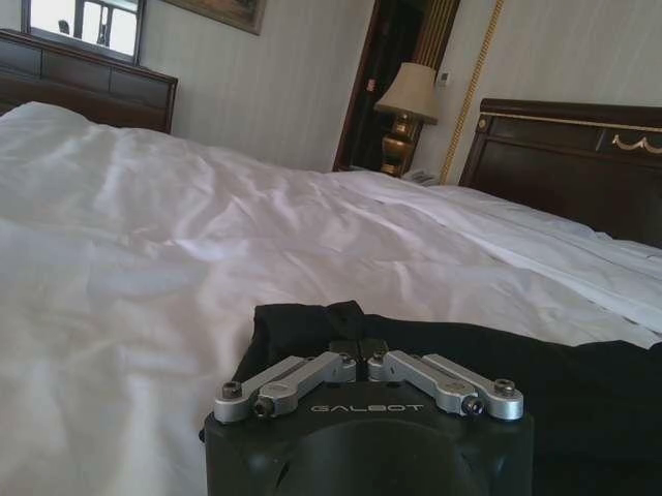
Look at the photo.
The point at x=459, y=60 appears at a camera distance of 2.64 meters.
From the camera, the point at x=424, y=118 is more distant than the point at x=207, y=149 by 1.23 meters.
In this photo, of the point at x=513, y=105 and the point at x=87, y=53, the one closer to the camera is the point at x=513, y=105.
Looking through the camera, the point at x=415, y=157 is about 2.94 meters away.
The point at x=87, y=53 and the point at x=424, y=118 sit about 2.16 meters from each other.
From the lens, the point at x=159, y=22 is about 3.00 meters away.
